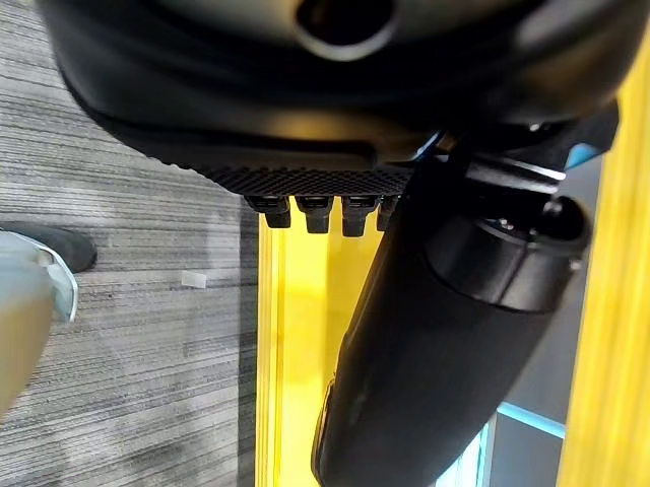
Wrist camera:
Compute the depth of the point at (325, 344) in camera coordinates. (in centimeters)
It's about 49.9 centimeters away.

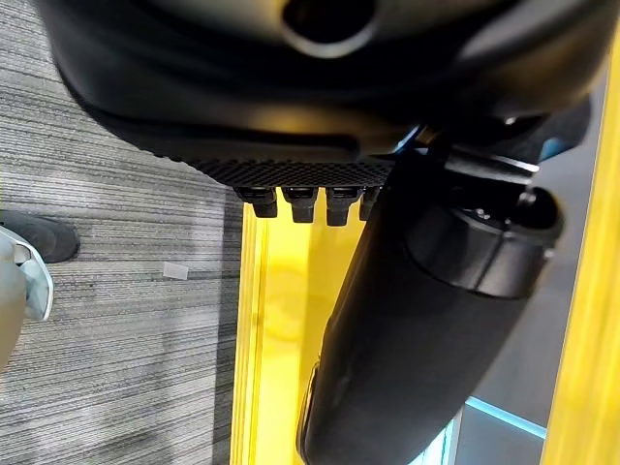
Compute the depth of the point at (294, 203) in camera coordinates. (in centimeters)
It's about 17.1 centimeters away.

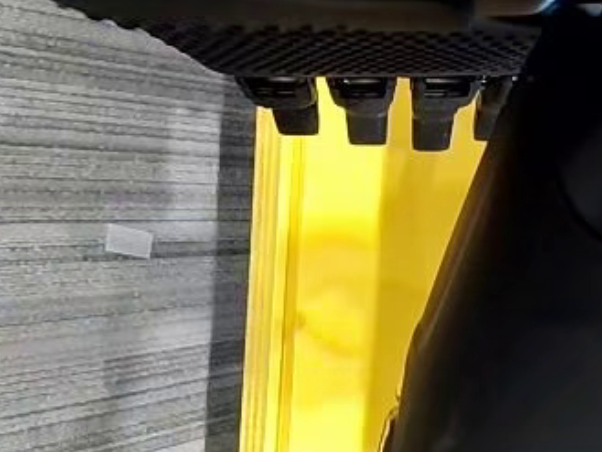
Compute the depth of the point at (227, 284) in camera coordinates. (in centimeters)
It's about 64.3 centimeters away.

